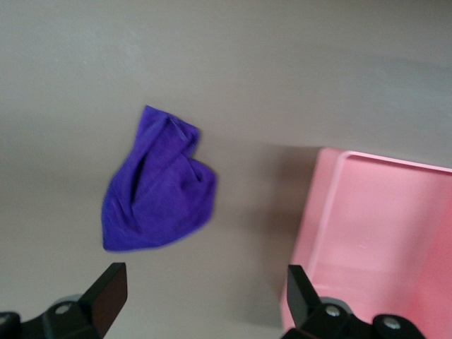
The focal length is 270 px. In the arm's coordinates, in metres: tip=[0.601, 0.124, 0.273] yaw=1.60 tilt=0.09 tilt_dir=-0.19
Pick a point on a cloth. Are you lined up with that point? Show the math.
Cloth: at (159, 198)
Where the gripper would land: (222, 172)
Offset right in the picture ~ -0.097 m
Offset up in the picture ~ -0.033 m
Picture right, in the arm's axes = (cos(yaw), sin(yaw)) = (cos(1.60), sin(1.60)) = (-0.029, 1.000)
Picture up, in the arm's axes = (-sin(yaw), cos(yaw)) = (-1.000, -0.029)
Move = offset right * picture right + offset up * picture up = -0.097 * (-0.029, 1.000) + (-0.033) * (-1.000, -0.029) = (0.036, -0.096) m
Target = tip + move = (0.601, 0.124) + (0.036, -0.096) = (0.637, 0.028) m
Distance to move = sqrt(0.036**2 + (-0.096)**2) = 0.103 m
Lined up (within 0.02 m)? 0.103 >= 0.02, so no
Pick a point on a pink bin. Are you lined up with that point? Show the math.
Pink bin: at (374, 244)
Where the gripper would land: (222, 172)
Offset right in the picture ~ 0.254 m
Offset up in the picture ~ -0.127 m
Picture right, in the arm's axes = (cos(yaw), sin(yaw)) = (cos(1.60), sin(1.60)) = (-0.029, 1.000)
Picture up, in the arm's axes = (-sin(yaw), cos(yaw)) = (-1.000, -0.029)
Move = offset right * picture right + offset up * picture up = 0.254 * (-0.029, 1.000) + (-0.127) * (-1.000, -0.029) = (0.120, 0.258) m
Target = tip + move = (0.601, 0.124) + (0.120, 0.258) = (0.721, 0.382) m
Distance to move = sqrt(0.120**2 + 0.258**2) = 0.285 m
Lined up (within 0.02 m)? 0.285 >= 0.02, so no
